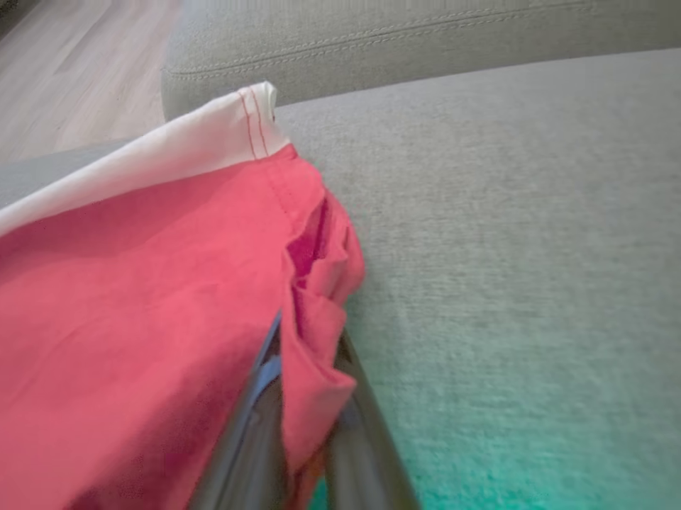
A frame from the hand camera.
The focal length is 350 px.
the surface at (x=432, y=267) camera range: 11.1 centimetres
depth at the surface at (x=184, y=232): 13.8 centimetres
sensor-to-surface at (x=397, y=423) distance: 8.5 centimetres
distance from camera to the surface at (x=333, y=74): 32.0 centimetres
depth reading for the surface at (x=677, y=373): 8.5 centimetres
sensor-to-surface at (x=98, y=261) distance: 12.9 centimetres
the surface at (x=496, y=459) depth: 7.9 centimetres
